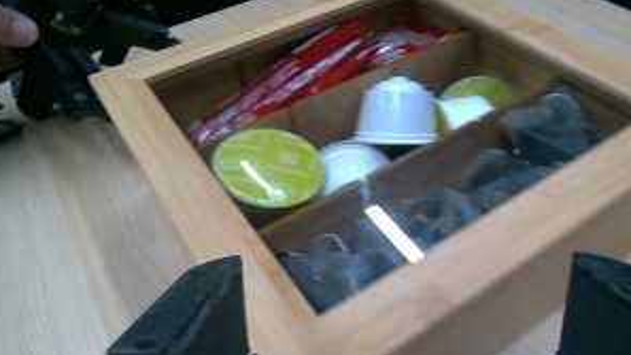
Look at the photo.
width of the cup located at (396, 117) (inches):
1.6
the cup located at (396, 117) depth estimate (inches):
9.6
